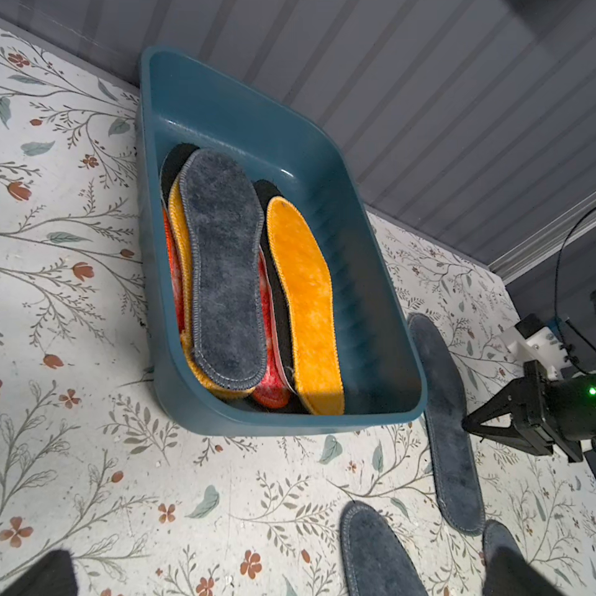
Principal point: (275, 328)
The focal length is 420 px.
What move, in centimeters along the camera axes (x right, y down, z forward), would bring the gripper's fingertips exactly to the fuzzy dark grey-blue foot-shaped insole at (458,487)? (19.2, 10.3, 34.8)
